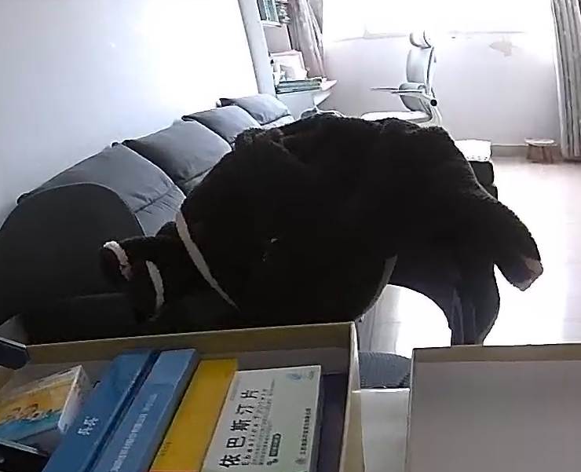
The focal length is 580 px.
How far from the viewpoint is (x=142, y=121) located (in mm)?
2210

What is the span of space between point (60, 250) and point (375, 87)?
3720 millimetres

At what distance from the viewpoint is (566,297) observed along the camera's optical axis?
226.3 cm

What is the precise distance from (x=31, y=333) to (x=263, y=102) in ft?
7.456

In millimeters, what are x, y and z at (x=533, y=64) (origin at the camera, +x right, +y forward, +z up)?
(1907, 4171, 1395)

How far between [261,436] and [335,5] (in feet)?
15.092

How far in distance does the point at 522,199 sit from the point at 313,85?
155.4 centimetres

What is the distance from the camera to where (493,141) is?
14.444 ft

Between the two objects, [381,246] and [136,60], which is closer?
[381,246]

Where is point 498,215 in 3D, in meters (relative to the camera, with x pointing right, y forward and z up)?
(0.339, 0.922, 0.046)

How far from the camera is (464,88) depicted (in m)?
4.349

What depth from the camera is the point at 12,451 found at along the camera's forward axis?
26.1 cm

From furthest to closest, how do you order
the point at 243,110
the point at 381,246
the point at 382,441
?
the point at 243,110 → the point at 381,246 → the point at 382,441

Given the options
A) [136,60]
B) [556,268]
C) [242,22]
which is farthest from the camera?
[242,22]

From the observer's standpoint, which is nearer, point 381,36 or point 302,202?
point 302,202

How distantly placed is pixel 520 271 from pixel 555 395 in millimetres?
555

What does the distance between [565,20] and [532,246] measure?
12.517 feet

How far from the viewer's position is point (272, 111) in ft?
10.787

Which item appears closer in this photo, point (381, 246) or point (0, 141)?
point (381, 246)

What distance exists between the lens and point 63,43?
1.712m

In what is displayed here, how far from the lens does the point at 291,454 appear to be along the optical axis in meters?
0.252

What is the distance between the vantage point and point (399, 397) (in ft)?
1.529

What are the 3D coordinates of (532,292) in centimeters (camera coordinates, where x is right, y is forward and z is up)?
(102.8, 233.5, -18.7)
